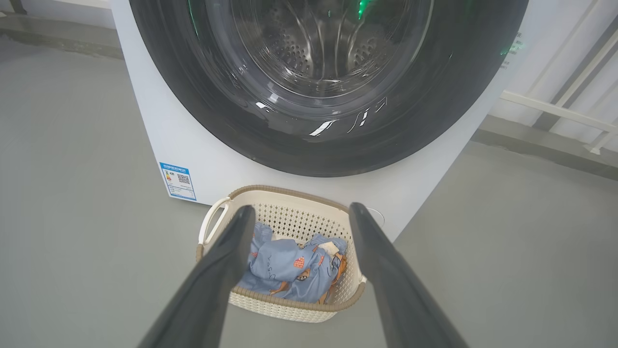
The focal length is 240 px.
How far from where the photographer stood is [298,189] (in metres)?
0.501

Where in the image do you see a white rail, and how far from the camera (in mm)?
(555, 108), 1068 mm

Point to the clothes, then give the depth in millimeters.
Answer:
(285, 265), 420 millimeters

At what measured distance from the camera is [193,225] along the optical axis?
54.3 cm

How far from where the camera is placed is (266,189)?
49.5 cm

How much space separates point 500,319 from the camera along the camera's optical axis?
496mm

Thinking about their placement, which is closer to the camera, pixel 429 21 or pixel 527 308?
pixel 429 21

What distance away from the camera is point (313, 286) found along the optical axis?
1.337 feet

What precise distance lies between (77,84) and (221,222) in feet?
3.118

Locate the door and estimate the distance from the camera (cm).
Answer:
(434, 121), 32.6 cm

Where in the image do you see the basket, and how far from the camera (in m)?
(289,194), 0.499 m

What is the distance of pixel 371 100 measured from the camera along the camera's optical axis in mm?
358

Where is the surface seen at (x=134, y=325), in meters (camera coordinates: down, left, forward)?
(0.261, 0.292, 0.388)

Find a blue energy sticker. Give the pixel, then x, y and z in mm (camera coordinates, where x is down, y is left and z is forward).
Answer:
(179, 181), at (25, 283, 523)

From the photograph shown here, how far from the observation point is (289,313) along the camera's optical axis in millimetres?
386

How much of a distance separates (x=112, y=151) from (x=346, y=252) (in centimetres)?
69.4

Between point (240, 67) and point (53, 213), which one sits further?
point (53, 213)

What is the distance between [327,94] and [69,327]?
1.873 ft

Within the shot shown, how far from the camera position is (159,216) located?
54.3 centimetres

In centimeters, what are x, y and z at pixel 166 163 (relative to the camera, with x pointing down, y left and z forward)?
(-1.4, 29.5, 49.3)

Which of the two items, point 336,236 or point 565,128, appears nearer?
point 336,236

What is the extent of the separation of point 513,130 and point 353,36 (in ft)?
4.062
